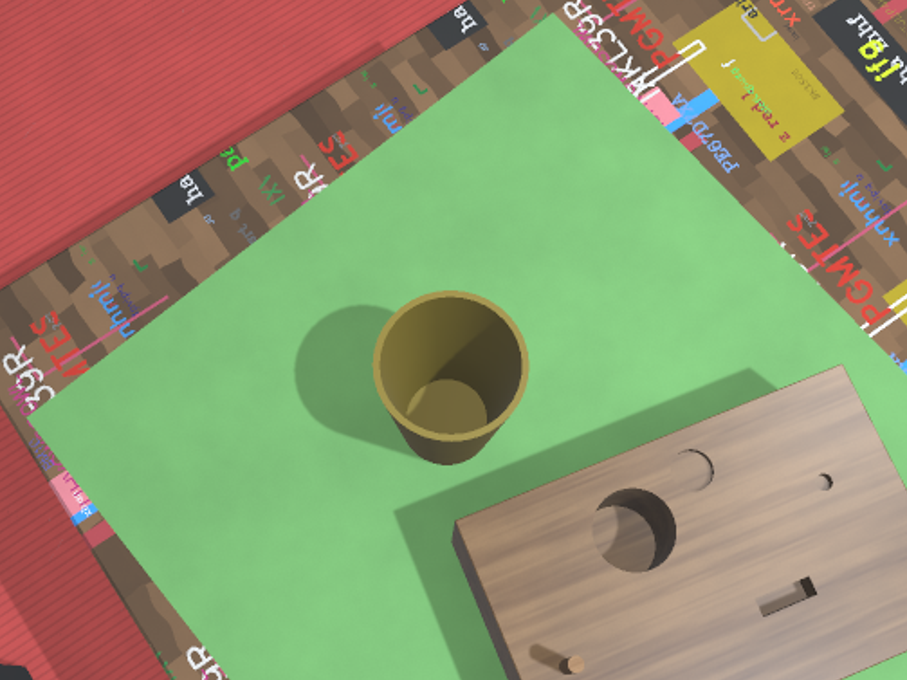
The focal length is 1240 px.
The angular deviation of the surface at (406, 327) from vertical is 6 degrees.
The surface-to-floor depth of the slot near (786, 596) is 0.6 inches.
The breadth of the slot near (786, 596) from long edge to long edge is 0.3 inches.
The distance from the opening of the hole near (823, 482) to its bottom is 0.2 inches.
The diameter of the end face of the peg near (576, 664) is 0.3 inches.
